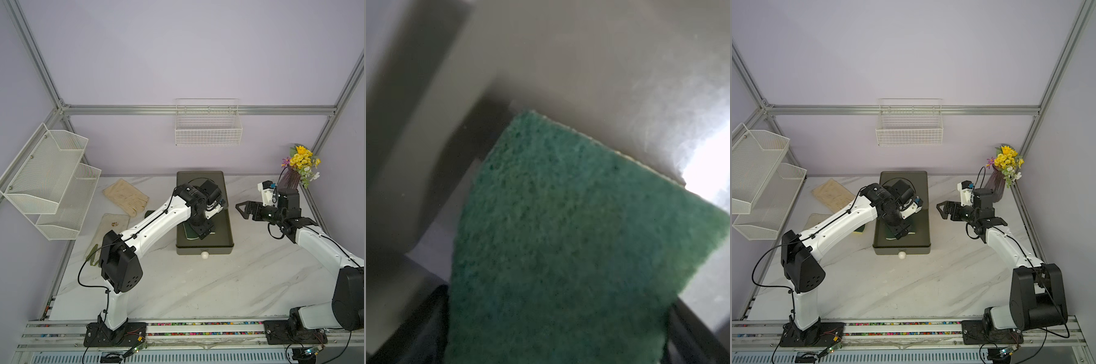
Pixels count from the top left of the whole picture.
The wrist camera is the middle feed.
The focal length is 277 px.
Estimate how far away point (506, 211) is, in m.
0.08
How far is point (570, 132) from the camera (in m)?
0.07
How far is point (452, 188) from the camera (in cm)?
10.1
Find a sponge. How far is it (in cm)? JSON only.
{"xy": [573, 243], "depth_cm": 7.6}
